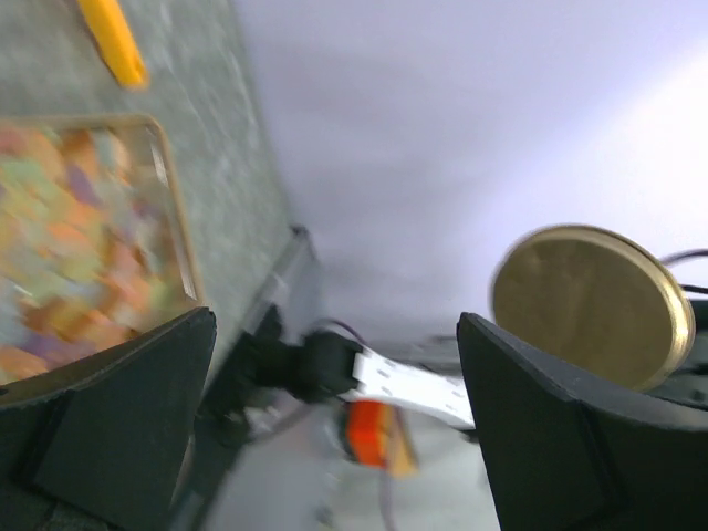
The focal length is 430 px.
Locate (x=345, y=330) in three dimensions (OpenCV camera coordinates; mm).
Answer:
(-15, 133, 931)

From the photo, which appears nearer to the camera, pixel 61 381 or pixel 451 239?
pixel 61 381

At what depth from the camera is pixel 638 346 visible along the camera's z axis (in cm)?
18.2

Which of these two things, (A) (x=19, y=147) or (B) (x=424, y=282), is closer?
(A) (x=19, y=147)

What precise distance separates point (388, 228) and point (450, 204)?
0.12 meters

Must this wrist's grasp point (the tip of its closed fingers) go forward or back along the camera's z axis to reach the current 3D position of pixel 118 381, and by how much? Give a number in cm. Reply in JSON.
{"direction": "back", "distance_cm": 6.1}

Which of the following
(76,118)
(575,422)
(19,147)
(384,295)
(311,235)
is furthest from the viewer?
(384,295)

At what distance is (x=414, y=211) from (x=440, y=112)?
17.1 centimetres

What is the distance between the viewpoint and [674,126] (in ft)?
1.91

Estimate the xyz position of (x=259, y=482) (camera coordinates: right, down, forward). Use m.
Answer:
(-0.137, 0.315, 0.632)

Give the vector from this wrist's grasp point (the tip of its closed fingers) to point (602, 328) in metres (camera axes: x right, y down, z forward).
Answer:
(0.116, 0.009, 0.040)

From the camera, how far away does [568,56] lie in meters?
0.56

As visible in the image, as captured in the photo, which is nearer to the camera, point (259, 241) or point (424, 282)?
point (259, 241)

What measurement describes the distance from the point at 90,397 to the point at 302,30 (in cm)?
63.9

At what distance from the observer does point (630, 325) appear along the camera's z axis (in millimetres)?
182

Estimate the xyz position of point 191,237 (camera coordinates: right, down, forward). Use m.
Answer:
(-0.179, -0.035, 0.482)

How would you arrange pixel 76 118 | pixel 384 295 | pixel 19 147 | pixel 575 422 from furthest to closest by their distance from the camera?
pixel 384 295 > pixel 76 118 > pixel 19 147 > pixel 575 422

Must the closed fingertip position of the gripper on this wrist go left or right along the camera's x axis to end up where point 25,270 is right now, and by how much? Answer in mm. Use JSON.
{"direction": "left", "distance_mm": 213}

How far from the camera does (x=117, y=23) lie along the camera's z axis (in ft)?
1.10

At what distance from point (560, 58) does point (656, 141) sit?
0.599ft

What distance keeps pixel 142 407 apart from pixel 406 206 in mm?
667

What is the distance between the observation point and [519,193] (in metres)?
0.68

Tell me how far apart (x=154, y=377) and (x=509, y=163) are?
651 mm

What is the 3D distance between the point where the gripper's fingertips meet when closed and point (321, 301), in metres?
0.74

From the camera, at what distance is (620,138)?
1.986ft

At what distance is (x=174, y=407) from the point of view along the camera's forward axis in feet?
0.38

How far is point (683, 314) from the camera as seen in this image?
17.2cm
